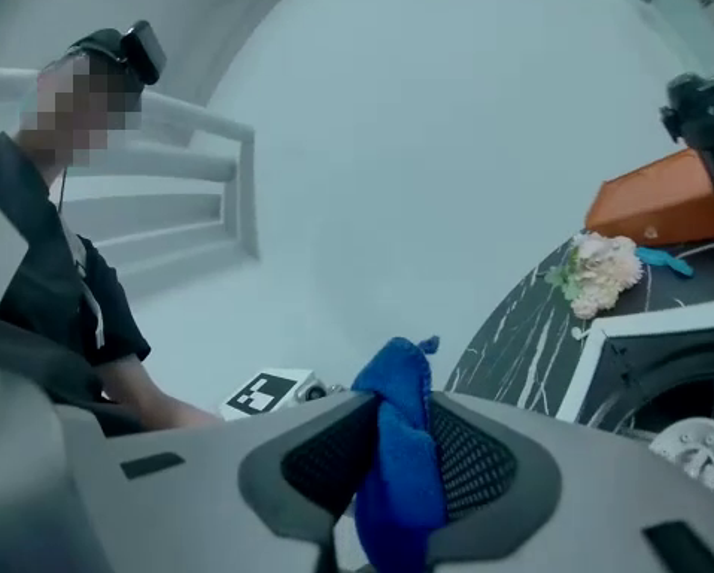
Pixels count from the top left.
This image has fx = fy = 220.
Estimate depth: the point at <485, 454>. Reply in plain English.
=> Roughly 5.6 centimeters from the viewpoint.
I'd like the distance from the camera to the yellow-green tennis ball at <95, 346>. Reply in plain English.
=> I don't see any yellow-green tennis ball in this image.
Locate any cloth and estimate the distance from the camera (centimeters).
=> <398, 409>, 9.7 centimeters
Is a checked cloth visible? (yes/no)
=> no
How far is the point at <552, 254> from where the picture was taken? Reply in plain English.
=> About 44.6 centimeters from the camera.
